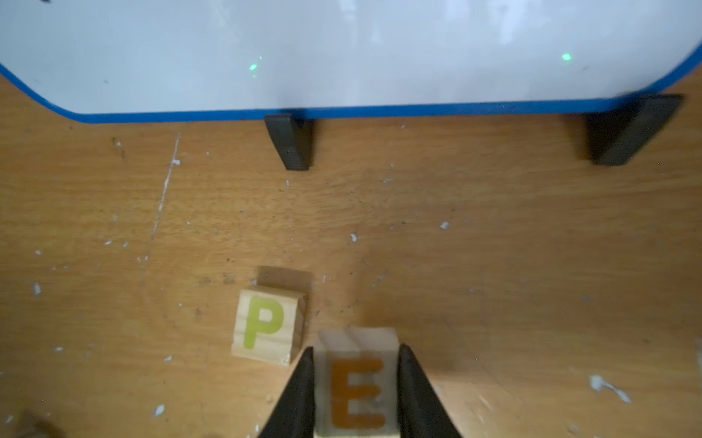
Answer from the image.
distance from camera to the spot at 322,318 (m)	0.128
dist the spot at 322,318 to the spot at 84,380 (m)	0.142
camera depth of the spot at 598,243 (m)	0.119
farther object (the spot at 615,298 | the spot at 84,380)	spot at 84,380
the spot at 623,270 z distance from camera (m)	0.117
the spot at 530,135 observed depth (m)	0.128
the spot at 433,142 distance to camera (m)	0.132
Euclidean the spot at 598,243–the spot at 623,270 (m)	0.015
